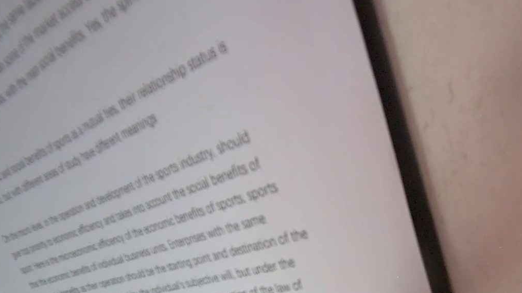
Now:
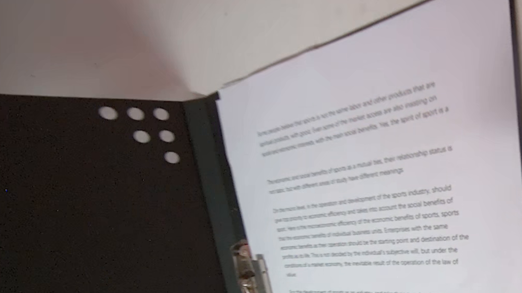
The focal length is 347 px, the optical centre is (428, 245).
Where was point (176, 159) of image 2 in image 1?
out of view
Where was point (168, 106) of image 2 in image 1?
out of view
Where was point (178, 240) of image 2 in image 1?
out of view
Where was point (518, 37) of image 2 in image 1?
out of view
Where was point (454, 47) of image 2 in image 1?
out of view
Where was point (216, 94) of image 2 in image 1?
out of view
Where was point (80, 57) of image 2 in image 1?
out of view
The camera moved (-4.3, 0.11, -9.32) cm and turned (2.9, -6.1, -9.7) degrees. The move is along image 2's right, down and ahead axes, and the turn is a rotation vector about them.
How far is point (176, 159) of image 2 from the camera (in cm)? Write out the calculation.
Same point in image 1: out of view, so can't triangulate
Depth ~ 27.3 cm
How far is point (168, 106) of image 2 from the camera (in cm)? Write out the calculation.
Same point in image 1: out of view, so can't triangulate
Depth ~ 26.7 cm
